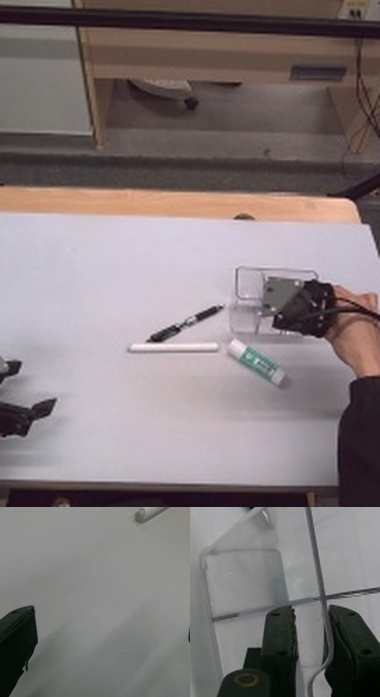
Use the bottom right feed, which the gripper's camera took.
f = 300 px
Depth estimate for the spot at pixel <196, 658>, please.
17.1 centimeters.
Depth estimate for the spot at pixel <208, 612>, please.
17.8 centimeters.
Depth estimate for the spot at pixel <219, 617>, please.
17.3 centimeters.
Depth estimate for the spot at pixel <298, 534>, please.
10.1 centimeters.
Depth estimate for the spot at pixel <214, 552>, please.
17.1 centimeters.
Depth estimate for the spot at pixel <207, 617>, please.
17.7 centimeters.
